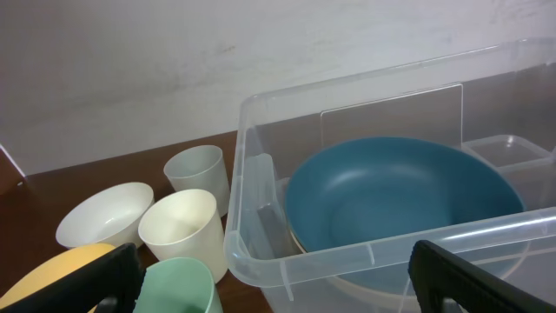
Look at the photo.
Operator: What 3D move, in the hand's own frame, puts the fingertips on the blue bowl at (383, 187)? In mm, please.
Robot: 122 millimetres right, 103 millimetres down, 208 millimetres forward.
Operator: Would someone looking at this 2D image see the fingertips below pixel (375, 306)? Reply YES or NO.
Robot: NO.
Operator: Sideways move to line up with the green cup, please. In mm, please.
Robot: 83 millimetres left.
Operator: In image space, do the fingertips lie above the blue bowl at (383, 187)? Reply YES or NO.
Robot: NO.
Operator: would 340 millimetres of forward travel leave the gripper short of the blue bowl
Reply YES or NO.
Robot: NO.
